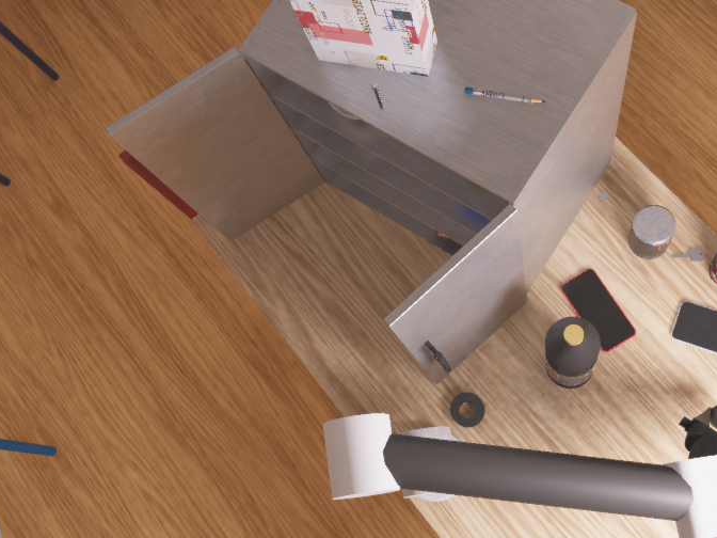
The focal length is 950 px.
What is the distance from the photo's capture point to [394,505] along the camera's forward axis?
8.356 ft

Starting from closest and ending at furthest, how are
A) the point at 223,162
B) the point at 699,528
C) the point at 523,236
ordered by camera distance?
the point at 699,528 < the point at 523,236 < the point at 223,162

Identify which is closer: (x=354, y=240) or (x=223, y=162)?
(x=223, y=162)

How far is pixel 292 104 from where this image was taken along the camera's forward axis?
59.96 inches

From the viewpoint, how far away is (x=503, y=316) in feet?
5.71

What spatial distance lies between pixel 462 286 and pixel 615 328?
0.51 meters

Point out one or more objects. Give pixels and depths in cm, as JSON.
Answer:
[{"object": "phone", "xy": [599, 309], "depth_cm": 176.9}, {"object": "bottle", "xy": [571, 351], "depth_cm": 149.7}, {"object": "pencil", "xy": [502, 95], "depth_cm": 129.8}]

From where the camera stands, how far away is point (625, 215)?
1812 mm

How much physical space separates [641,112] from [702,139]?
0.18 meters

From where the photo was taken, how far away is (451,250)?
1.85m

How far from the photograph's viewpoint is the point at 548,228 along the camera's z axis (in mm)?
1629

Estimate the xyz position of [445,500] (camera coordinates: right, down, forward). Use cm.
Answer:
(15.9, 42.3, 174.0)

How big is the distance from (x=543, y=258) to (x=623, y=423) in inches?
12.97

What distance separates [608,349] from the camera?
1.75m

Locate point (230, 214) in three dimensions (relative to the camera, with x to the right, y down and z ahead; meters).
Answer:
(-0.248, -0.107, 1.845)

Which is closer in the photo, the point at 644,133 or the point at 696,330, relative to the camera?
the point at 696,330

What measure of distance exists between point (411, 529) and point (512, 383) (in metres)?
0.90

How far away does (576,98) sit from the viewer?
4.215ft
